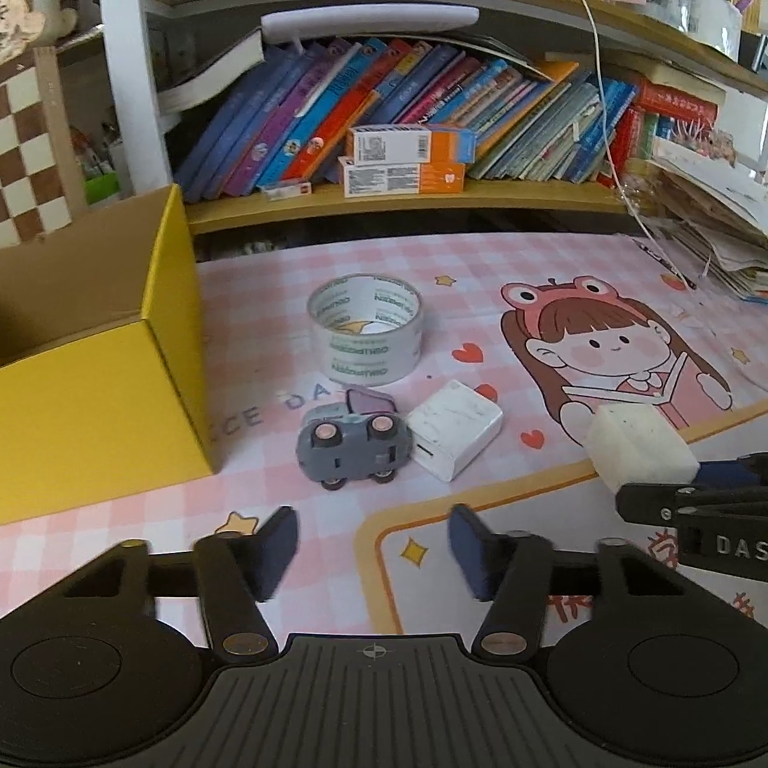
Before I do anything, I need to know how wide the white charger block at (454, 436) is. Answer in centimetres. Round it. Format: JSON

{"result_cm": 6}

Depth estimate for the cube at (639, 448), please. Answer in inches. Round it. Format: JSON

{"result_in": 7}

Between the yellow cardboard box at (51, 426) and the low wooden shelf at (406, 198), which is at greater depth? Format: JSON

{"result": "low wooden shelf"}

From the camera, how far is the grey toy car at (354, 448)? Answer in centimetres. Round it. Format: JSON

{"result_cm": 23}

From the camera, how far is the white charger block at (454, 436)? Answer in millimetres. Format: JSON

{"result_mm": 246}

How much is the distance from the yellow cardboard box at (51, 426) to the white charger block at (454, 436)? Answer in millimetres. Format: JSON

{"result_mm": 223}

